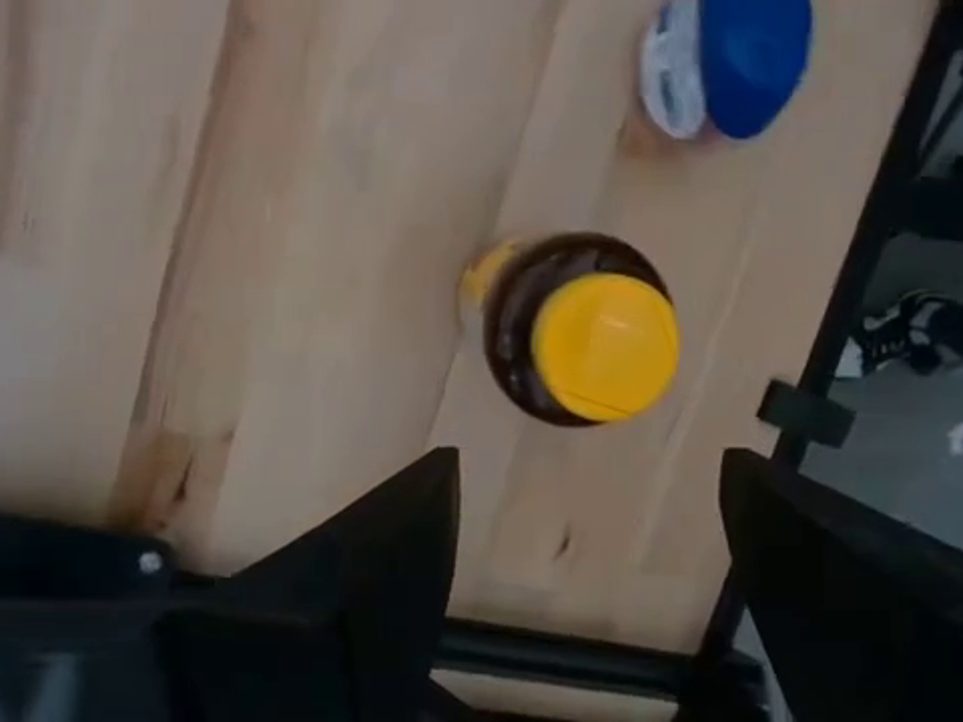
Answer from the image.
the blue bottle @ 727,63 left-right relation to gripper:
Right
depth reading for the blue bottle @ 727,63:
24.5 cm
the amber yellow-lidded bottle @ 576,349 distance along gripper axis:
9.6 cm
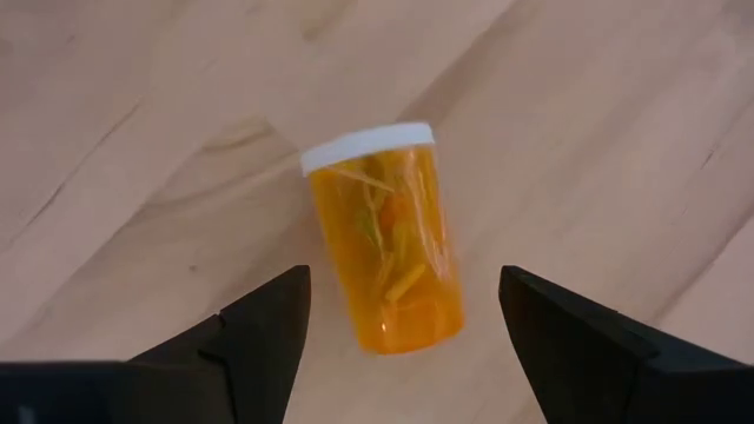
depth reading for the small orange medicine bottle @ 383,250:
11.5 cm
